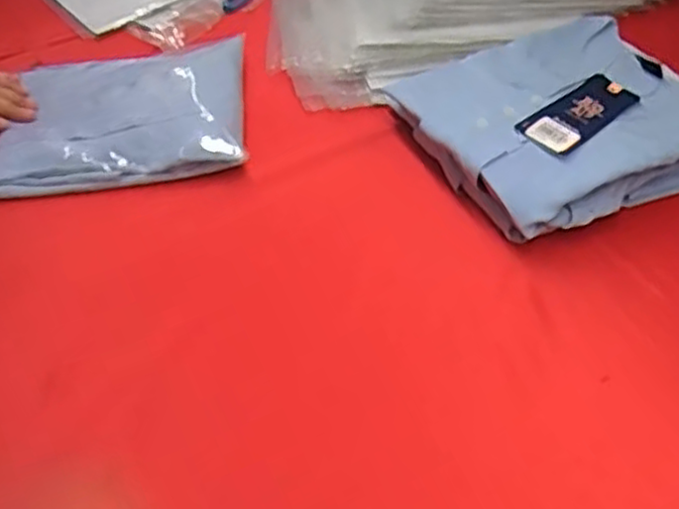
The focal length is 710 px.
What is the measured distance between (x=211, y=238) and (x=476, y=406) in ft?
0.846

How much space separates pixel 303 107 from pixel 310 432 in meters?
0.366

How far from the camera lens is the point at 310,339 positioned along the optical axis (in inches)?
21.56

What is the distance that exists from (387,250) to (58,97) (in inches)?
16.87

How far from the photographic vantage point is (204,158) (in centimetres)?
65.4

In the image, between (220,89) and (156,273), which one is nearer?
(156,273)

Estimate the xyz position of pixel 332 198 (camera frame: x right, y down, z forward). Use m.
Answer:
(-0.007, -0.050, 0.633)

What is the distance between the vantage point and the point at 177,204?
2.109 feet

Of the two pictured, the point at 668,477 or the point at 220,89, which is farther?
the point at 220,89

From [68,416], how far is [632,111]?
53.4 centimetres

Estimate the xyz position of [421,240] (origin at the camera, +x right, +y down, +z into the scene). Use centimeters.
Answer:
(6.6, -1.2, 59.3)

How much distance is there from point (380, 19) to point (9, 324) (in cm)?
51.8

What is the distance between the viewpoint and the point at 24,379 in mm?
524

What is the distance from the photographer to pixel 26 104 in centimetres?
73.2

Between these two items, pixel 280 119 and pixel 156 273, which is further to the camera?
pixel 280 119

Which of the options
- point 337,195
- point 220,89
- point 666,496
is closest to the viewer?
point 666,496

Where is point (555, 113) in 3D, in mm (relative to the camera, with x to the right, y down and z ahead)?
(185, -123, 632)

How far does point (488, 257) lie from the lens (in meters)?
0.591

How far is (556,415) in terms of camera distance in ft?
1.672

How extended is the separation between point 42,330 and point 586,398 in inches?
16.14

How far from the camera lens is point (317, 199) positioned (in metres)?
0.632

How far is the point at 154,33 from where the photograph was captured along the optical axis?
84.2 cm

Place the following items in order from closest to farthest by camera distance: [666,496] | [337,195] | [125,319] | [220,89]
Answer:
[666,496]
[125,319]
[337,195]
[220,89]
